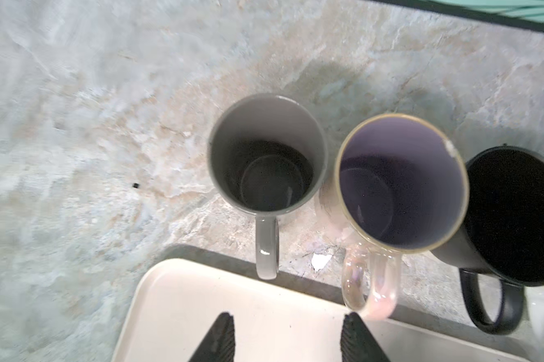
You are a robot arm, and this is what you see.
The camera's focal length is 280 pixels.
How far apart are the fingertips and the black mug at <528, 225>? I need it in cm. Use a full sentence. Distance from the claw tips to the black mug at <528, 225> is estimated at 22.6 centimetres.
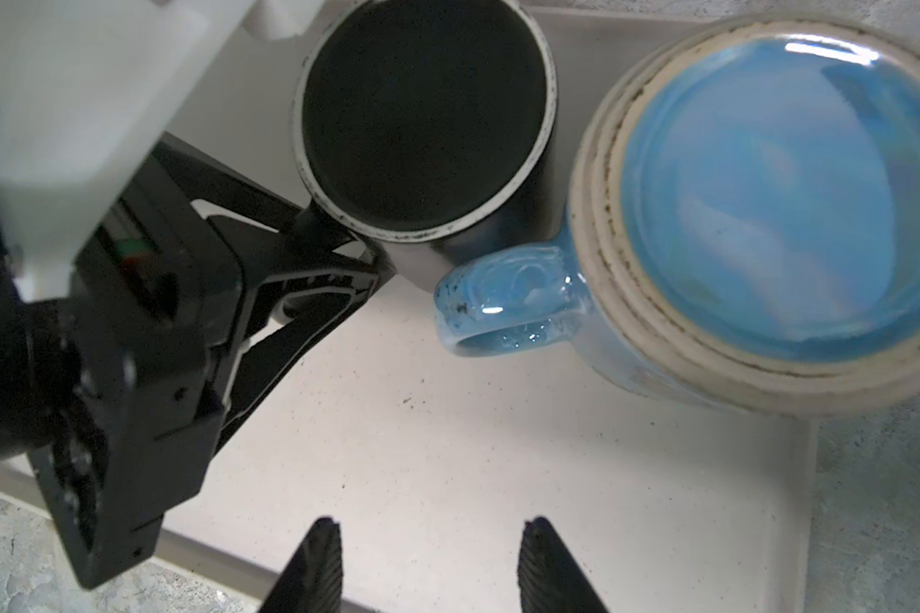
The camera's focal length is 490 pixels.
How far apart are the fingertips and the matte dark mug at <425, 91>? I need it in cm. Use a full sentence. Distance from the claw tips to the matte dark mug at <425, 91> is estimated at 11.3 centimetres.
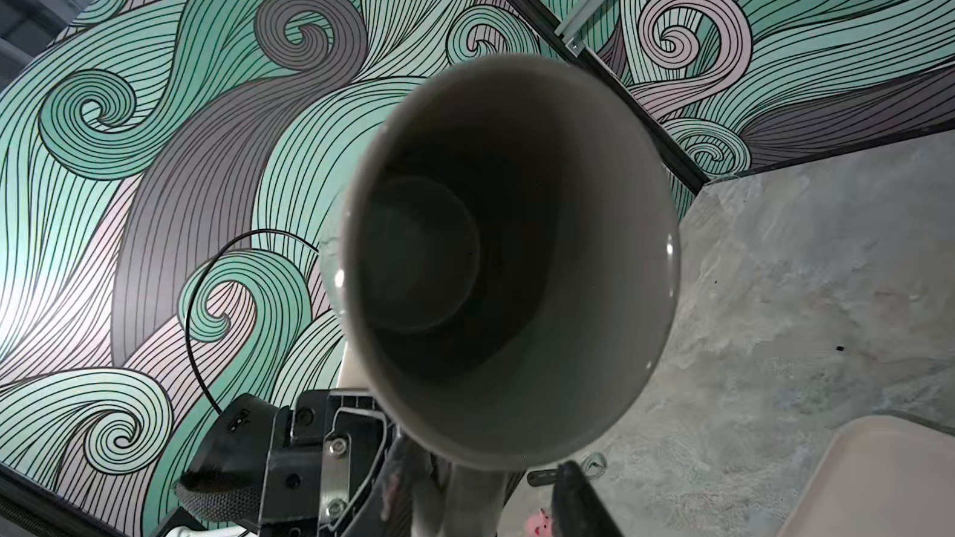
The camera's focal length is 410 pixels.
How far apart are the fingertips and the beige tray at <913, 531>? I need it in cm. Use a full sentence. Distance from the claw tips to the beige tray at <913, 531> is estimated at 37.9 centimetres.
